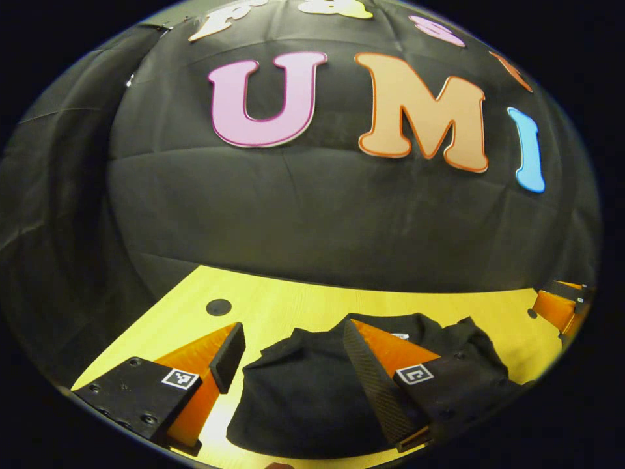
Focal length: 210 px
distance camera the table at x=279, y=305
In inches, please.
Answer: 15.2 inches
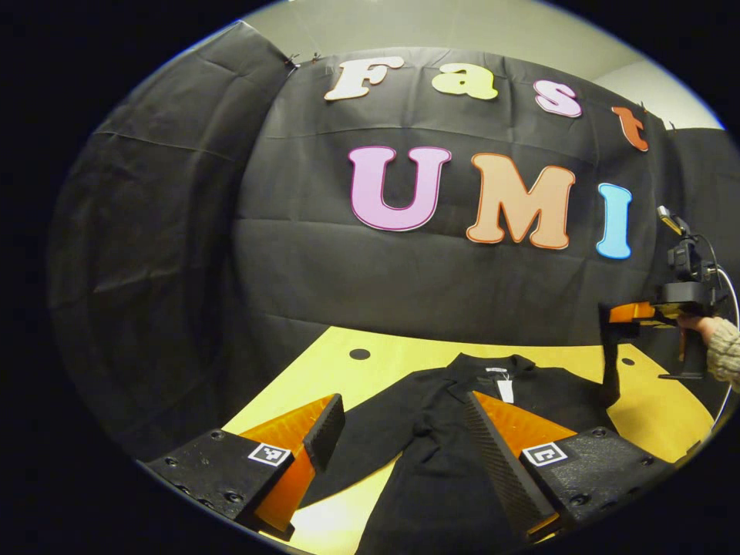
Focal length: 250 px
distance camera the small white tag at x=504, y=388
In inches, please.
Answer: 15.2 inches
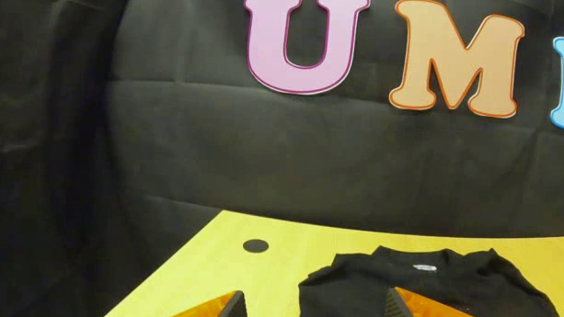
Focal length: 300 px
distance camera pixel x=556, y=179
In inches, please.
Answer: 21.0 inches
